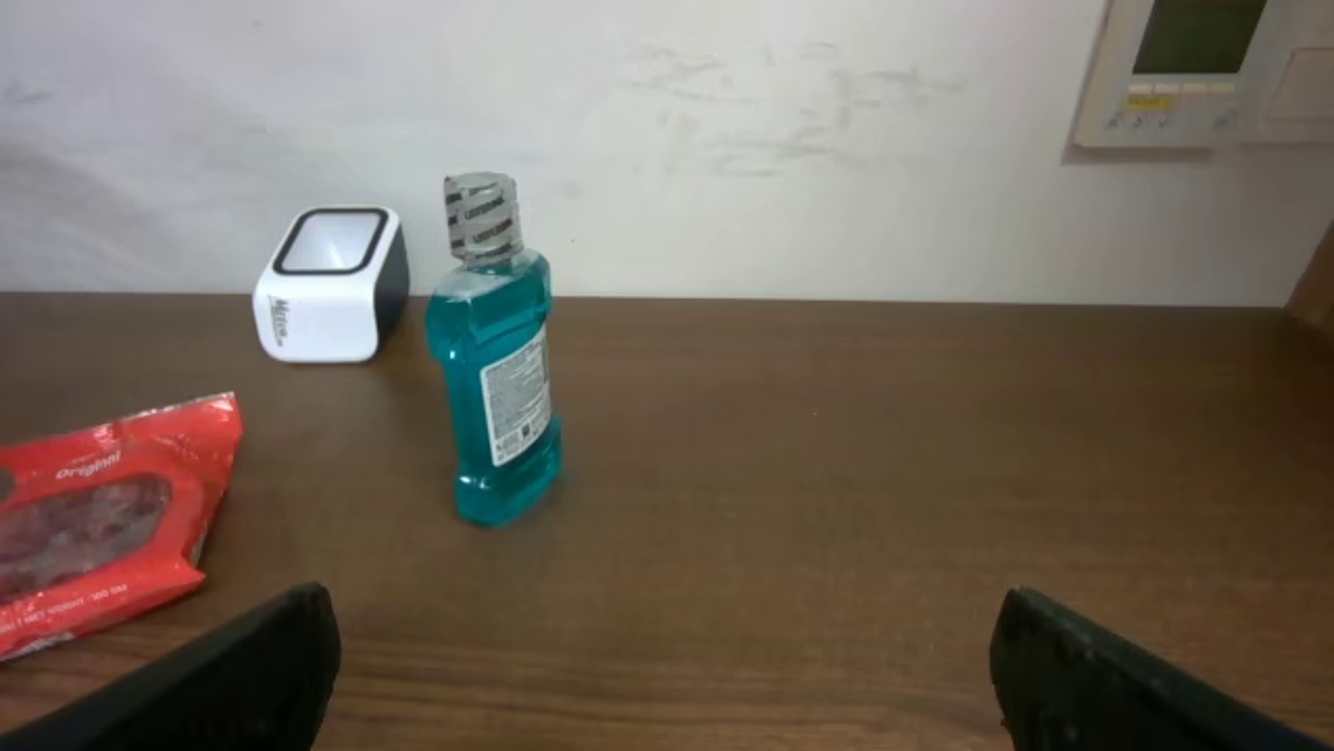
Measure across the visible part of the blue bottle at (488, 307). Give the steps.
Physical size ~ 17.7 cm
Edges: (479, 173), (503, 523)
Apparent size = sqrt((503 - 479)**2 + (523 - 173)**2) = 351 px
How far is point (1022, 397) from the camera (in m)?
0.477
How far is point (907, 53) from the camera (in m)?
0.522
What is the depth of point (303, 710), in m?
0.087
